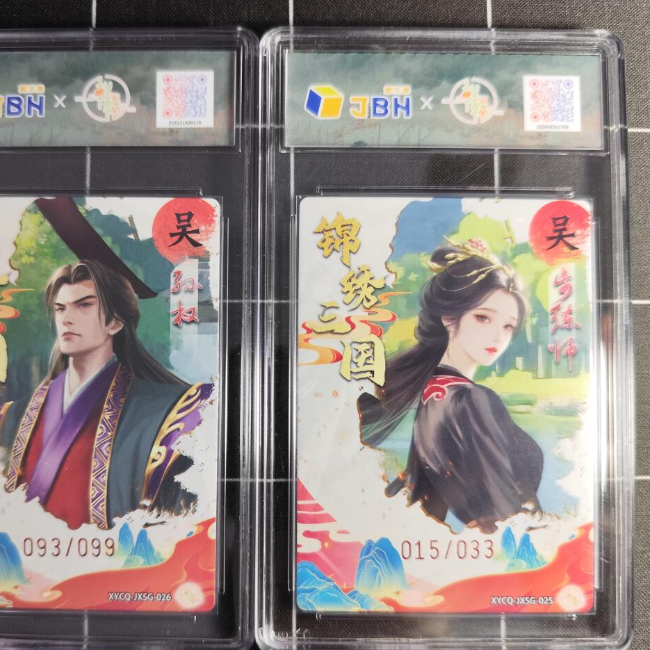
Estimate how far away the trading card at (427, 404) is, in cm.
13.9
